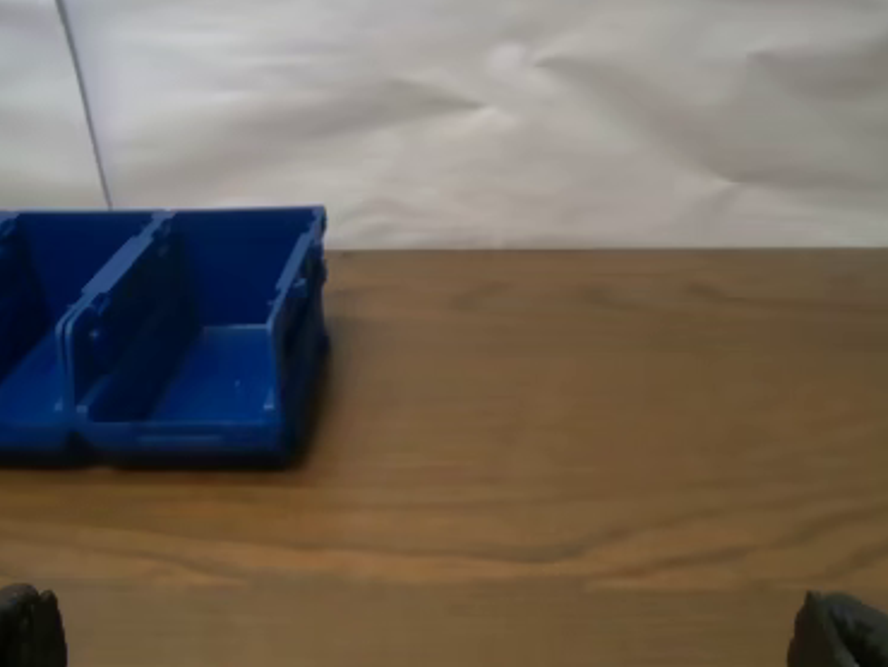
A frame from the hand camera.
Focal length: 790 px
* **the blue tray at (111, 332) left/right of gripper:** left
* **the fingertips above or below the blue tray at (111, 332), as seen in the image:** below
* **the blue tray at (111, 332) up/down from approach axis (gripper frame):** 95 mm down
